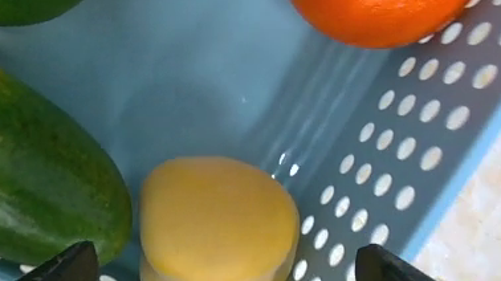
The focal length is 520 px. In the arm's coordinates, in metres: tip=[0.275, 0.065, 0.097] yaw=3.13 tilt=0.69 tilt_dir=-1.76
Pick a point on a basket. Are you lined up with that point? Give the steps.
Basket: pixel (186, 55)
Going straight down, the gripper lands at: (218, 236)
Error right in the picture ≈ -0.007 m
Error up in the picture ≈ 0.062 m
Picture right, in the arm's axes = (cos(yaw), sin(yaw)) = (cos(3.13), sin(3.13)) = (-1.000, 0.012)
Picture up, in the arm's axes = (-sin(yaw), cos(yaw)) = (-0.012, -1.000)
Move = error right × picture right + error up × picture up = -0.007 × (-1.000, 0.012) + 0.062 × (-0.012, -1.000) = (0.006, -0.062) m
Goal = tip + move = (0.275, 0.065) + (0.006, -0.062) = (0.281, 0.003) m
Distance to move = √(0.006² + (-0.062)²) = 0.062 m
Lined up (within 0.02 m)? 0.062 ≥ 0.02, so no
